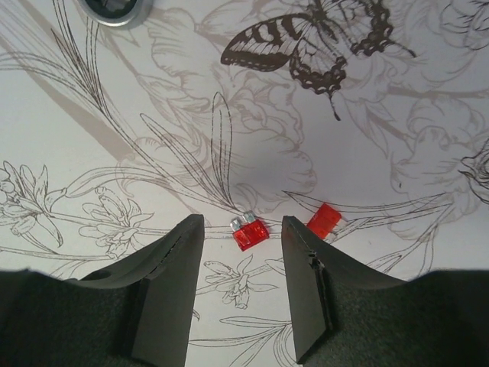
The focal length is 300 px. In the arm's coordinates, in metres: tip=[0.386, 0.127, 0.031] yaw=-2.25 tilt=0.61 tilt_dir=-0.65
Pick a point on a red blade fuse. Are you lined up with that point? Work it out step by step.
Red blade fuse: at (250, 231)
Spot straight below the gripper: (237, 206)
Gap right in the image ~ 0.007 m
Gap up in the image ~ -0.015 m
Image right, in the arm's axes = (cos(yaw), sin(yaw)) = (cos(-2.25), sin(-2.25)) = (-0.628, -0.778)
Image up, in the arm's axes = (-sin(yaw), cos(yaw)) = (0.778, -0.628)
Move = gap right * image right + gap up * image up = 0.007 * (-0.628, -0.778) + (-0.015) * (0.778, -0.628) = (-0.016, 0.004) m
Goal = tip + move = (0.386, 0.127) + (-0.016, 0.004) = (0.370, 0.131) m
Distance to move = sqrt((-0.016)**2 + 0.004**2) = 0.016 m
Lined up (within 0.02 m)? 0.016 < 0.02, so yes
